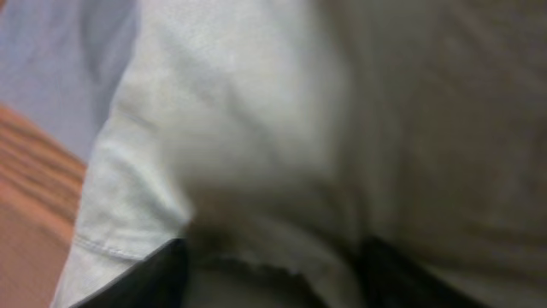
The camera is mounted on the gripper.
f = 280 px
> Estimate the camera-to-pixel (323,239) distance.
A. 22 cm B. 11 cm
B
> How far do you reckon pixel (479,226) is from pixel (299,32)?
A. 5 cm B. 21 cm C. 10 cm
C
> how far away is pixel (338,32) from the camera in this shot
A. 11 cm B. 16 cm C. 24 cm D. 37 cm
A
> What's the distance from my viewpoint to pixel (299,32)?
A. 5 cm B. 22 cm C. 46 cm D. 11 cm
D
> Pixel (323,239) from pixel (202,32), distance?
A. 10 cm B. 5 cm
A
